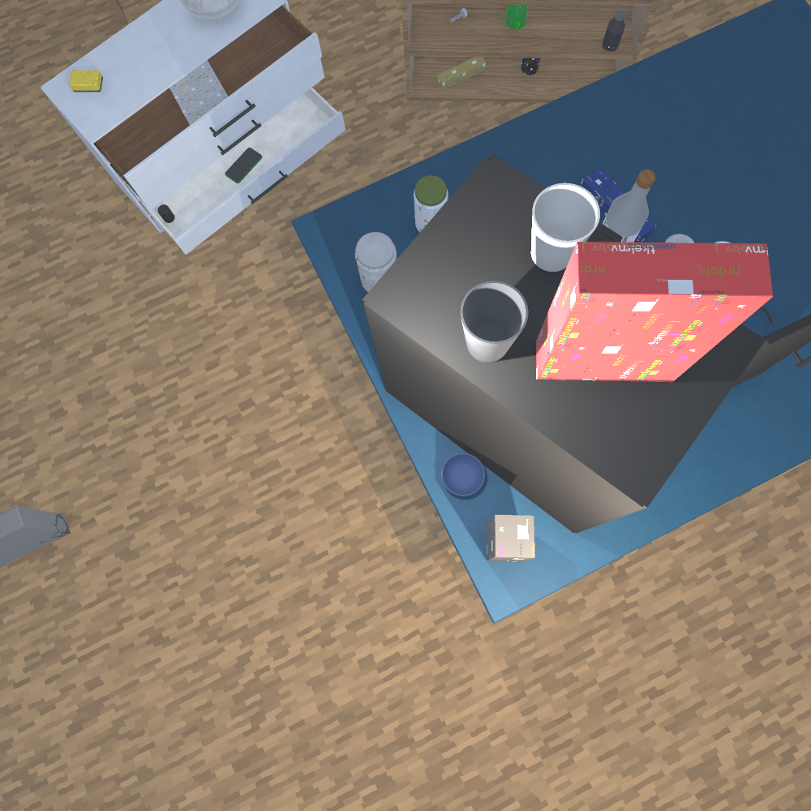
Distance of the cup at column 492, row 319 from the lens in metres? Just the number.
0.96
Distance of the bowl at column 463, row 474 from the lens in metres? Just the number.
1.39
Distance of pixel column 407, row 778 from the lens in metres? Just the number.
1.98
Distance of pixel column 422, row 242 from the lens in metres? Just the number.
1.02
